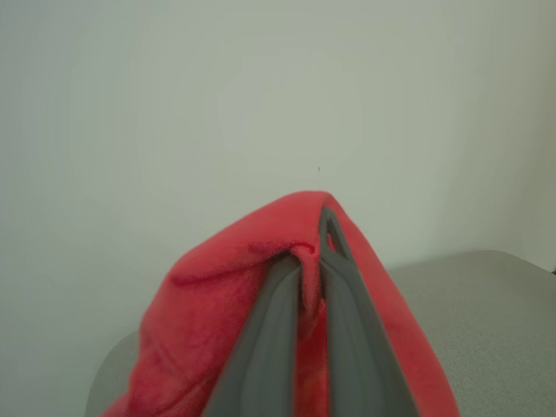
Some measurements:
the point at (x=219, y=80) depth (from camera):
39 cm
measured distance the point at (x=203, y=132) to the point at (x=23, y=110):
21 cm
estimated 3D distance, the point at (x=210, y=187) to the point at (x=116, y=183):
13 cm
d(the point at (x=122, y=146), the point at (x=120, y=200)):
8 cm
farther object (the point at (x=116, y=183) | the point at (x=23, y=110)):
the point at (x=116, y=183)
sensor-to-point at (x=203, y=132) distance:
42 cm
camera-to-point at (x=122, y=146) distance:
40 cm
the point at (x=120, y=200) camera range:
44 cm
